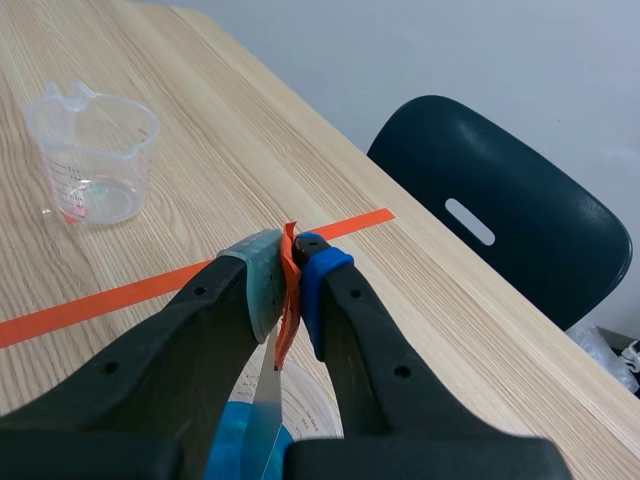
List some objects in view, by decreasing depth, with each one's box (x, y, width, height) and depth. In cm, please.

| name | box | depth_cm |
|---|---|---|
| clear plastic bag | [567, 325, 73, 68] | 139.4 |
| dark green plastic chair | [368, 96, 264, 234] | 55.8 |
| clear plastic measuring cup | [25, 81, 134, 143] | 30.5 |
| orange tape strip | [0, 209, 394, 139] | 25.7 |

